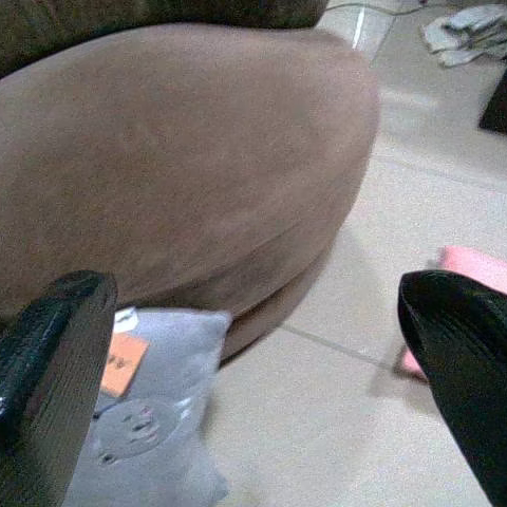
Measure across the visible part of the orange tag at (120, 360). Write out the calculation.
Actual size ~ 4.7 cm
Edge pixels: (106, 391), (132, 336)
Apparent size = sqrt((132 - 106)**2 + (391 - 336)**2) = 61 px
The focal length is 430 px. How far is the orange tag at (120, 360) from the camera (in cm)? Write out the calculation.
Distance = focal length * actual size / apparent size = 430 * 4.7 / 61 = 33.1 cm
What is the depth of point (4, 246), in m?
0.422
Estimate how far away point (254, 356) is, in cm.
73.2
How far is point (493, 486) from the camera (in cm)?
7.4
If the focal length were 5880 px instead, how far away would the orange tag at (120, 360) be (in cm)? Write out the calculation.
Distance = focal length * actual size / apparent size = 5880 * 4.7 / 61 = 453.0 cm
